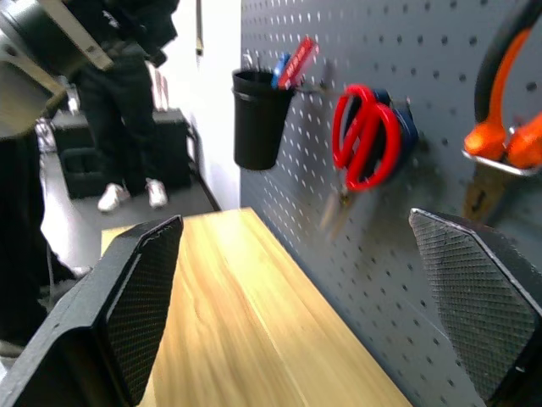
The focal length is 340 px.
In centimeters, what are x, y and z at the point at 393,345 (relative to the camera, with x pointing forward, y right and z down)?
(37.4, 14.5, 16.3)

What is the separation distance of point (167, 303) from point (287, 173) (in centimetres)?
48.2

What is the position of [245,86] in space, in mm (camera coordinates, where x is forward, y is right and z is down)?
(393, -24, -137)

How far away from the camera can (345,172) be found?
397 mm

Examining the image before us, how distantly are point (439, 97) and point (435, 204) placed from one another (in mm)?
87

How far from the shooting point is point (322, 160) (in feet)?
1.46

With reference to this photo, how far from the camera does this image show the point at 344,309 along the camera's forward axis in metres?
0.46

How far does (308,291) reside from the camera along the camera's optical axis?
48.7cm

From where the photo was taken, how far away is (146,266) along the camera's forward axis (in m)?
0.07

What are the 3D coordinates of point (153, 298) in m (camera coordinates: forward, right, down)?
(0.078, -0.026, 0.023)

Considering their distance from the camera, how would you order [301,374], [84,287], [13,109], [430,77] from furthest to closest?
[301,374]
[430,77]
[13,109]
[84,287]

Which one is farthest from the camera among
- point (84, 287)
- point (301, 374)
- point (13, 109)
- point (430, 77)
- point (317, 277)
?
point (317, 277)

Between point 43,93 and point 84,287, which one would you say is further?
point 43,93

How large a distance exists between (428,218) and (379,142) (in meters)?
0.20

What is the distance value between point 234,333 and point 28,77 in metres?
0.34

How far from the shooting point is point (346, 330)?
41.9cm

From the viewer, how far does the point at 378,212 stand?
0.35 meters

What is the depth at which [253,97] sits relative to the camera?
39.7 cm

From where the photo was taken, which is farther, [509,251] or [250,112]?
[250,112]

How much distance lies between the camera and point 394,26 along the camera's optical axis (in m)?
0.30

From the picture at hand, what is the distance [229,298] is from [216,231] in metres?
0.19

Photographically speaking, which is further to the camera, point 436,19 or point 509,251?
point 436,19

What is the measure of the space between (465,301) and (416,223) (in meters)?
0.03
